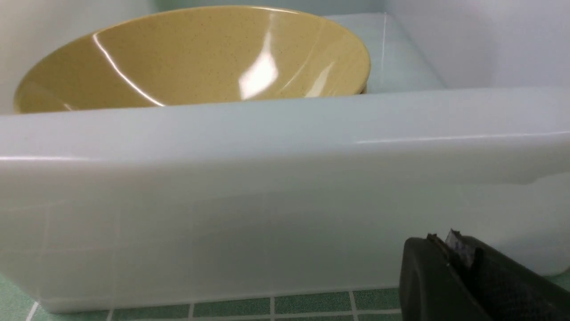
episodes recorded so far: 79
### How far does the point located at (266, 201) sit from the spot at (471, 216) in millimetres? Reply in plain English.
The spot at (471, 216) and the point located at (266, 201) sit about 85 millimetres from each other.

### Out of the point located at (266, 201) and the spot at (254, 18), which is closer in? Reply in plain English.
From the camera's viewpoint, the closer of the point located at (266, 201) and the spot at (254, 18) is the point located at (266, 201).

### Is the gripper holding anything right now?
No, nothing's in it.

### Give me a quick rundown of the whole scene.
A glossy white container with tall sides fills most of the view, and a shiny tan bowl-like dish sits tilted inside it. The container rests on a green surface with a grid of pale lines. Part of a dark gripper shows at the lower right.

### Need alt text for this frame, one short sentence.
A shiny tan dish leans inside a glossy white bin on a green gridded surface.

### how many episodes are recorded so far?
79 episodes

